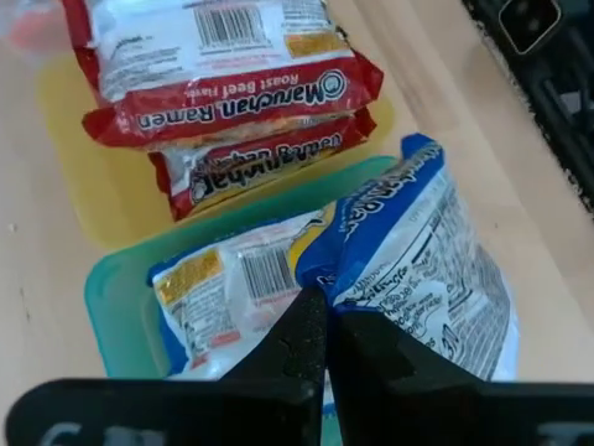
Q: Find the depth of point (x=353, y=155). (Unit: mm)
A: I'd estimate 241 mm.
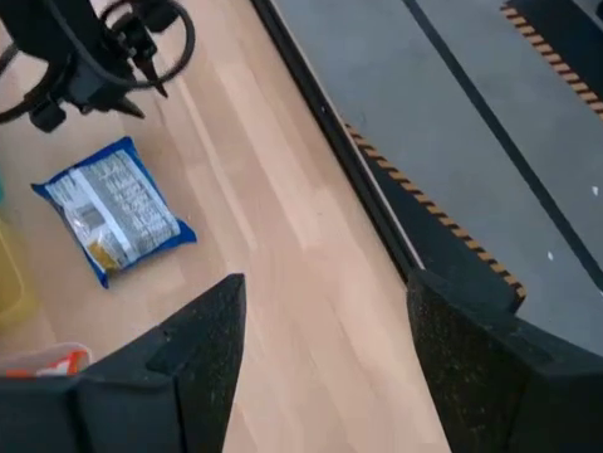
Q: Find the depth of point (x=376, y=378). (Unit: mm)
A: I'd estimate 469 mm.
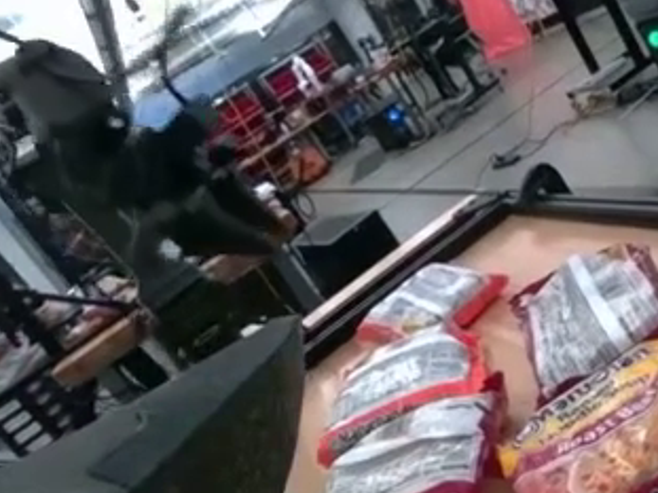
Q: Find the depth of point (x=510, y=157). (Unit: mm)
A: I'd estimate 3591 mm.
